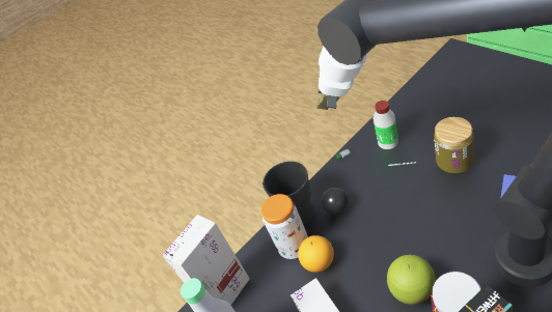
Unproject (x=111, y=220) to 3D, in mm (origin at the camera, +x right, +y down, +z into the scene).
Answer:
(-657, 255, 2085)

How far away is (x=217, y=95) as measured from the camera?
2.481 meters

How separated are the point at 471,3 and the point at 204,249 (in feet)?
1.869

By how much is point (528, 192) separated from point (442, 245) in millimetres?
266

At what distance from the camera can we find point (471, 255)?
2.861 feet

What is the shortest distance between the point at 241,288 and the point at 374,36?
56.1 centimetres

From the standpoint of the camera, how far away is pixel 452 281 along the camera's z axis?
719 mm

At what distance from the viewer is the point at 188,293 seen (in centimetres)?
71.5

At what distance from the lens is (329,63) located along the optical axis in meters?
0.741

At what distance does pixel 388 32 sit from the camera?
602mm

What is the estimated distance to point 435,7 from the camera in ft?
1.767

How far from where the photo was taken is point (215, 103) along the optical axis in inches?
96.20

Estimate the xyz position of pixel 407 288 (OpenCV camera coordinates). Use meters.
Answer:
(0.214, 0.215, 0.801)

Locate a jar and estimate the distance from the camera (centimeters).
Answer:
(283, 225), 89.9 centimeters
